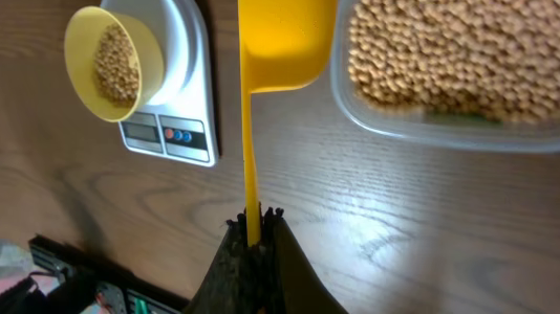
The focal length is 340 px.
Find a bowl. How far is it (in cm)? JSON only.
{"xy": [91, 19], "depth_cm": 36.1}
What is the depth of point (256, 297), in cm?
6.3
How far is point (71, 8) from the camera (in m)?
0.47
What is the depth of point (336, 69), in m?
0.24
